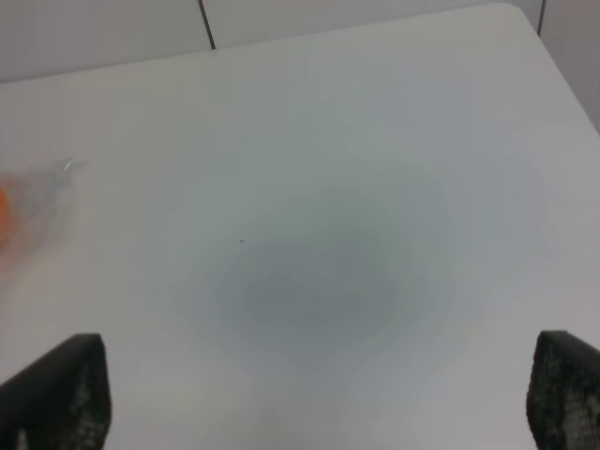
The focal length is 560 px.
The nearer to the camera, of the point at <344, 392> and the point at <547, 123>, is the point at <344, 392>.
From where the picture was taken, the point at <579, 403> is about 10.0 cm away.
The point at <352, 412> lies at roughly 36.3 cm from the camera.
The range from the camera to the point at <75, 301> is 46.3 cm.
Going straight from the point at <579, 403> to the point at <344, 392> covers 28.4 cm.
